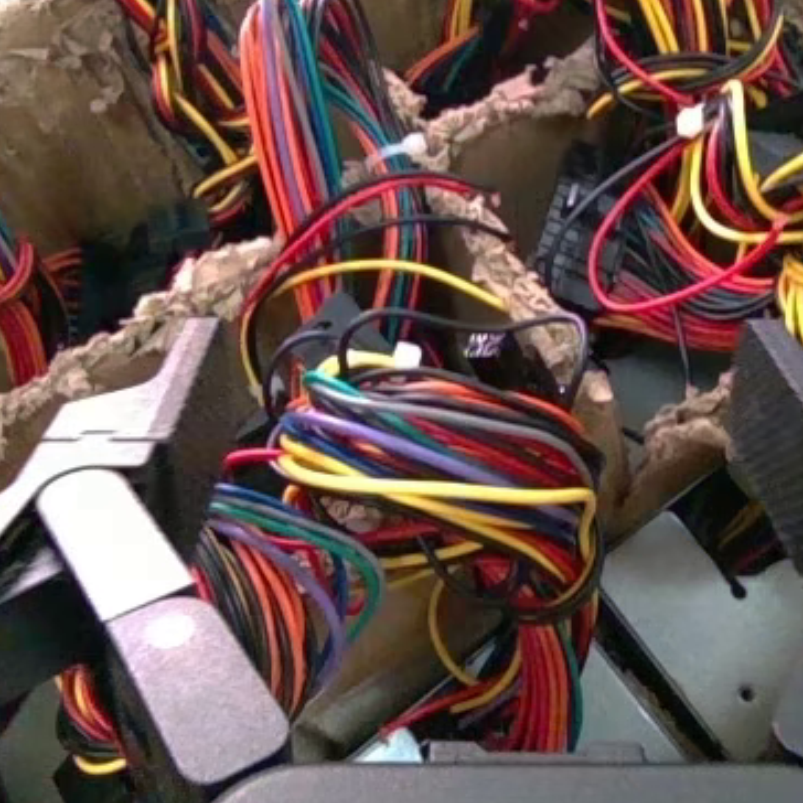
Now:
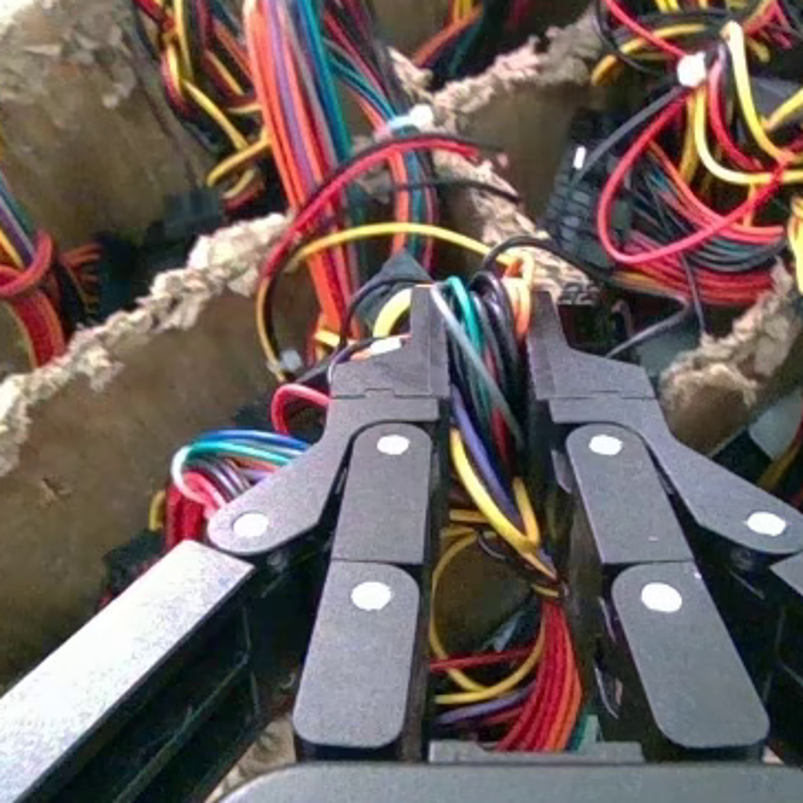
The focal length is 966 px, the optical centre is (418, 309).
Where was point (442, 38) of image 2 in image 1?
[437, 54]
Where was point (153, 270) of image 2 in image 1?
[136, 281]
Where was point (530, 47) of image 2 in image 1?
[527, 75]
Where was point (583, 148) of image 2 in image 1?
[576, 186]
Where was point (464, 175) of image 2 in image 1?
[455, 211]
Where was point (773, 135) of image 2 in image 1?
[768, 196]
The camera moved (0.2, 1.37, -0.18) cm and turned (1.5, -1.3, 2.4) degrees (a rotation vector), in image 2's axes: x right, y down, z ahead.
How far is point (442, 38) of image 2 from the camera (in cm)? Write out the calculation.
In image 1: (437, 54)
Lens distortion: small
With the camera's turn undone = (437, 54) rotated by (-1.5, 1.3, -2.4) degrees = (449, 80)
Parallax in y = 80 − 38 = 42 px
Pixels from centre = 80 − 309 = -229 px
Depth = (focal length × move down − pixels from centre × move ahead) ÷ parallax = (966 × 1.37 − (-229) × (-0.18)) ÷ 42 = (1323.42 − 41.22) ÷ 42 = 1282.2 ÷ 42 = 30.5 cm
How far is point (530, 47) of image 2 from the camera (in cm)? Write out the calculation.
In image 1: (527, 75)
Lens distortion: small
With the camera's turn undone = (527, 75) rotated by (-1.5, 1.3, -2.4) degrees = (539, 96)
Parallax in y = 96 − 47 = 49 px
Pixels from centre = 96 − 309 = -213 px
Depth = (focal length × move down − pixels from centre × move ahead) ÷ parallax = (966 × 1.37 − (-213) × (-0.18)) ÷ 49 = (1323.42 − 38.34) ÷ 49 = 1285.08 ÷ 49 = 26.2 cm
